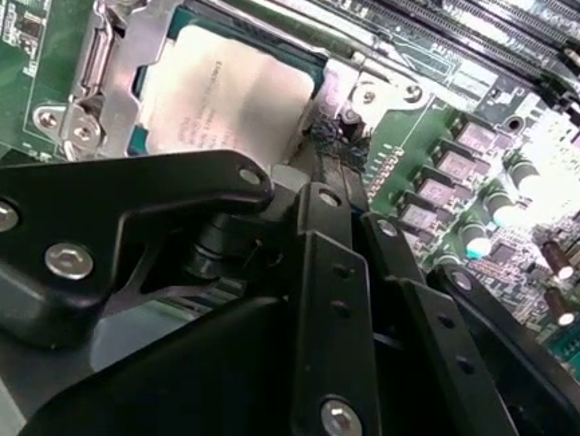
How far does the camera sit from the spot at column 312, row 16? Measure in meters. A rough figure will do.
0.14
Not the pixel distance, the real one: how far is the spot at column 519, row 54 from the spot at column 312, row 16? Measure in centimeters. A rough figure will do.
6
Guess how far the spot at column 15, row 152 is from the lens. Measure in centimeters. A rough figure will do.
17
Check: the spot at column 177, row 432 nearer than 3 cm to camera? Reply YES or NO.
NO.
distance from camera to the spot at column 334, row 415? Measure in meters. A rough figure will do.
0.06
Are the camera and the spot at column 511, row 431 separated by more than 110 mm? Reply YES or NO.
NO.
